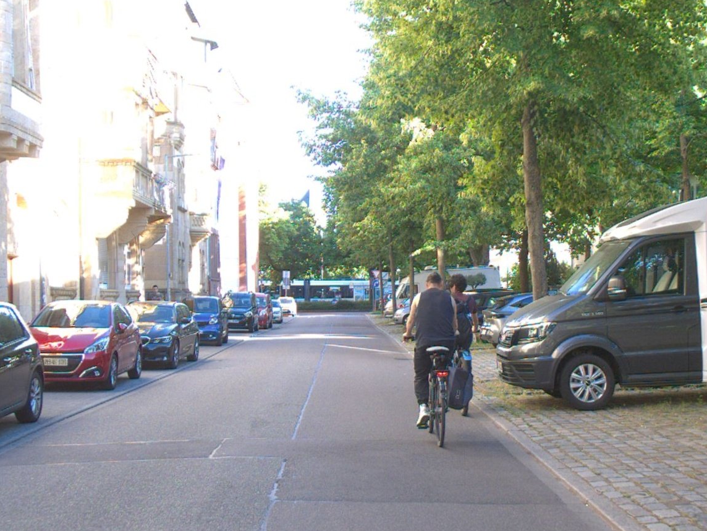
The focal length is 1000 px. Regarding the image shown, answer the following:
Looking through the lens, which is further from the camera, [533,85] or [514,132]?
[514,132]

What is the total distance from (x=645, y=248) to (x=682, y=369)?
155cm

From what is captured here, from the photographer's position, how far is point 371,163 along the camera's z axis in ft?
93.7

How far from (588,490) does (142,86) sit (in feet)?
83.4

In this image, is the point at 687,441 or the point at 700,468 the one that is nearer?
the point at 700,468

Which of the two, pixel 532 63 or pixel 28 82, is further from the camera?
pixel 28 82

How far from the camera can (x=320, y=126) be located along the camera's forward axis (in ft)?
92.6

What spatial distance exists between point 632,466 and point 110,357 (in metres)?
10.4

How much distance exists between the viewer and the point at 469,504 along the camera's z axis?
7417 millimetres

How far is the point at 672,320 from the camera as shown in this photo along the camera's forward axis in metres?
12.8

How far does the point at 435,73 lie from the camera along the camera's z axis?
15.9m

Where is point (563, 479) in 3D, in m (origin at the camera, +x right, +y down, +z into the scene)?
(1.81, 1.75, 8.55)

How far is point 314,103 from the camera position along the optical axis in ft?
93.4

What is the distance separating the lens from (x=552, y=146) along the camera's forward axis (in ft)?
58.3

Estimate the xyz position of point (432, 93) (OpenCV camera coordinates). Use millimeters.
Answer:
(1221, -2509, 15372)

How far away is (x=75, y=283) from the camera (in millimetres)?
28522

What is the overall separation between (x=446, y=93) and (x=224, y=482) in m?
10.7

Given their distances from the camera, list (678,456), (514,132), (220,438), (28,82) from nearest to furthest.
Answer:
(678,456) → (220,438) → (514,132) → (28,82)

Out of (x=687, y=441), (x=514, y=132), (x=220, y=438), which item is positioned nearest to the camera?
(x=687, y=441)

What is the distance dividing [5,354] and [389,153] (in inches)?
735

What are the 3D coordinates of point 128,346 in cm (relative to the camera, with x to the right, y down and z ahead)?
(-409, 141, 1819)

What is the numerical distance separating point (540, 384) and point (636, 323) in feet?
4.71

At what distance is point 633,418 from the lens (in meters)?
11.8
